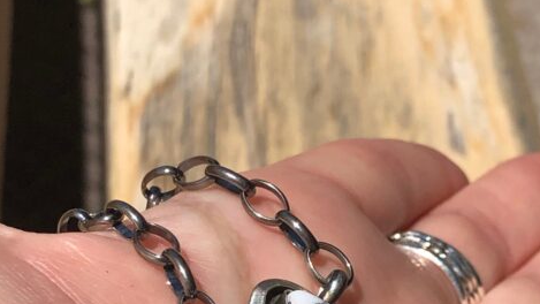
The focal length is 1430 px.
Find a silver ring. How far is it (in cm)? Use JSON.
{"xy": [446, 265], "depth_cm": 27.0}
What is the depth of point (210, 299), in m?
0.219
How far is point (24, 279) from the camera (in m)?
0.200
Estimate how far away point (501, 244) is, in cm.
28.7
